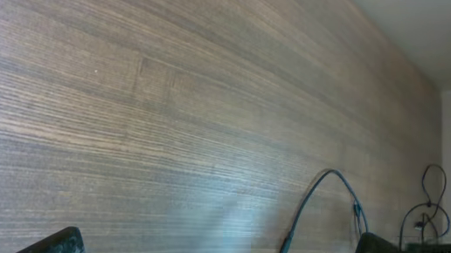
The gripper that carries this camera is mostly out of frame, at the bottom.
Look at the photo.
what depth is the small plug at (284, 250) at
Maybe 384 millimeters.

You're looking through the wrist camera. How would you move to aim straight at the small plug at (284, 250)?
Move 83 millimeters right and 227 millimeters down.

